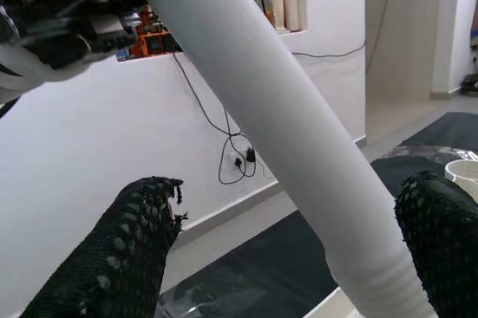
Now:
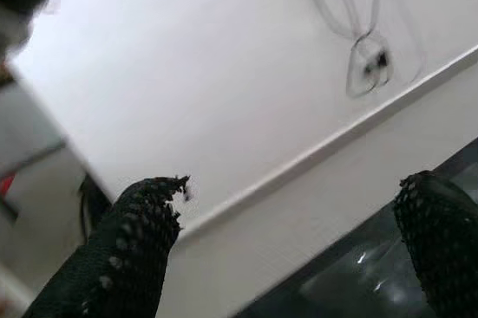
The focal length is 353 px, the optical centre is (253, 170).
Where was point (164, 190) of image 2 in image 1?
on the gripper
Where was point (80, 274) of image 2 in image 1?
on the gripper
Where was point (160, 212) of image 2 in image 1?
on the gripper
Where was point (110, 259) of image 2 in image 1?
on the gripper
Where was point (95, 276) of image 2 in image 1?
on the gripper
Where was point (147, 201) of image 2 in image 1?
on the gripper
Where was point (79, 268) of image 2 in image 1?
on the gripper
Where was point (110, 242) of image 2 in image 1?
on the gripper
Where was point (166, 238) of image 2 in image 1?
on the gripper
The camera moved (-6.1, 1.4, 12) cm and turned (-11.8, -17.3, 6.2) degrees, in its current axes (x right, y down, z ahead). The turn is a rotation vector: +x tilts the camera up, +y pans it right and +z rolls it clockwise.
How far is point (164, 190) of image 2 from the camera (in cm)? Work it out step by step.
Match in image 1: it moves with the camera, so can't triangulate
Depth ≈ 8.9 cm
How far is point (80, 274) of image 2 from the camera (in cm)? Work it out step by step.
Match in image 1: it moves with the camera, so can't triangulate
Depth ≈ 6.2 cm
